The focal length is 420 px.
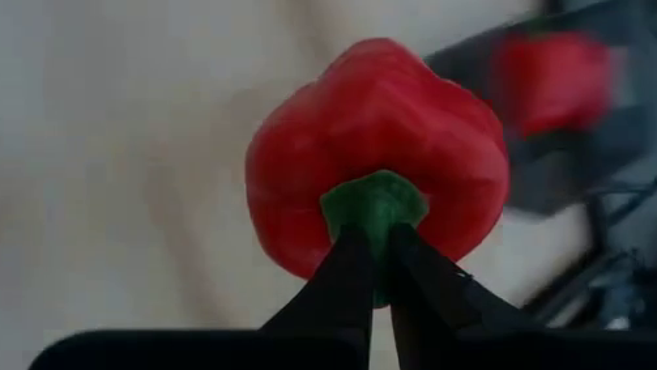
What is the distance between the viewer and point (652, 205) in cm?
217.5

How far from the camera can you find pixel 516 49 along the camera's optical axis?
0.279 meters

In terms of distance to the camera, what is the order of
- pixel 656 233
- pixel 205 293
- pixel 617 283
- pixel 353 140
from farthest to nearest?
pixel 656 233 > pixel 617 283 > pixel 205 293 > pixel 353 140

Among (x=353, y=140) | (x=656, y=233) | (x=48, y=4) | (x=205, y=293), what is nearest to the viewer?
(x=353, y=140)

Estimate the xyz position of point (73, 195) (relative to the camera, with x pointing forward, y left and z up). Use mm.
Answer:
(219, 130, -5)

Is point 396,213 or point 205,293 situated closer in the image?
point 396,213

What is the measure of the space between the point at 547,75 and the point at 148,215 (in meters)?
0.266

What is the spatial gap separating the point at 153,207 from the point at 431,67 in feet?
0.728

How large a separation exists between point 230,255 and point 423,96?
179 mm

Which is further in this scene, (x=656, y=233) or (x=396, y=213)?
(x=656, y=233)

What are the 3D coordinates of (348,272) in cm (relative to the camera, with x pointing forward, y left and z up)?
(7.8, -0.4, -1.6)

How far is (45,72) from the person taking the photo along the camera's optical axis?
0.689ft

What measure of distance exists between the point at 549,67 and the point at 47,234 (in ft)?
1.030

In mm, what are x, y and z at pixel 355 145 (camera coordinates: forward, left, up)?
(114, -7, 11)

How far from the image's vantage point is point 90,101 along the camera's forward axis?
0.220 meters

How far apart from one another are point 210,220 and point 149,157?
0.050 meters

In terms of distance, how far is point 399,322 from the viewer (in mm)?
90

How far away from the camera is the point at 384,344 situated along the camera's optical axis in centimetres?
32.2

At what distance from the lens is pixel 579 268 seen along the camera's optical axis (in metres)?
0.442

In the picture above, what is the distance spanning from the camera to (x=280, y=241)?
0.126 m

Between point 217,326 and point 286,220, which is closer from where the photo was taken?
point 286,220

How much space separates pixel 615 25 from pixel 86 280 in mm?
436

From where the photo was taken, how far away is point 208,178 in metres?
0.252
